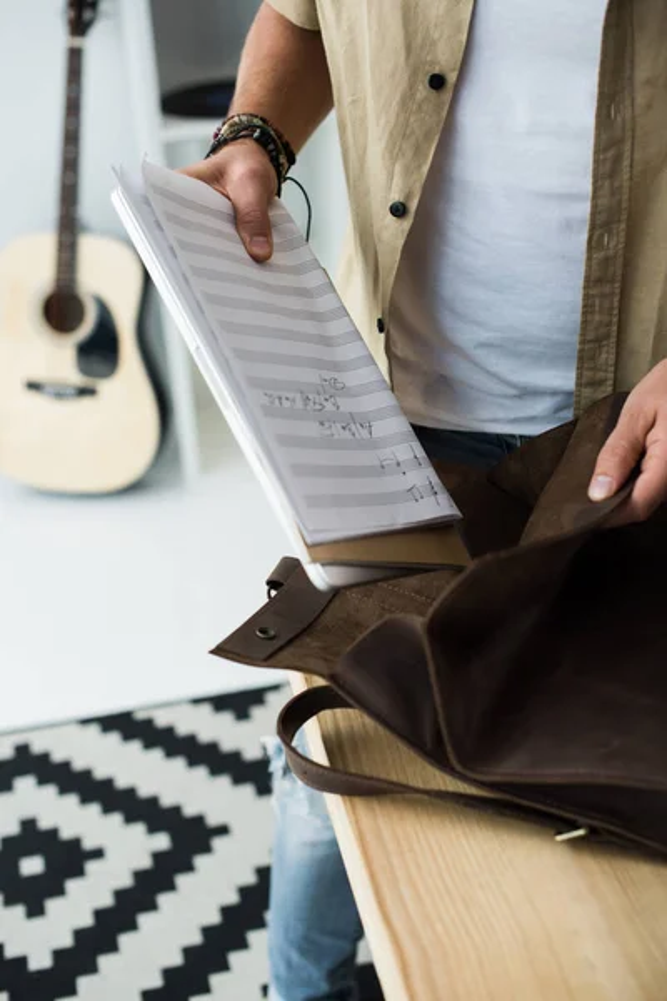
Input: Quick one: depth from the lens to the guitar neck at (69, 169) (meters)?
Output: Somewhere near 2.525 m.
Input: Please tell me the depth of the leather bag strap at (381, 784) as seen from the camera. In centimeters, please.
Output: The camera is 102.6 cm from the leather bag strap at (381, 784).
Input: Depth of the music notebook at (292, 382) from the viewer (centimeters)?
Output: About 110.7 cm from the camera.
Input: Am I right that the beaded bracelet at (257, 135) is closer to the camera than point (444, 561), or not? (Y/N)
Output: N
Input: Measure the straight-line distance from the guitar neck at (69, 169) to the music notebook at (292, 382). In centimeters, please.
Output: I'd say 153.0 cm.
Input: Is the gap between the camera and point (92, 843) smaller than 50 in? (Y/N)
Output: N
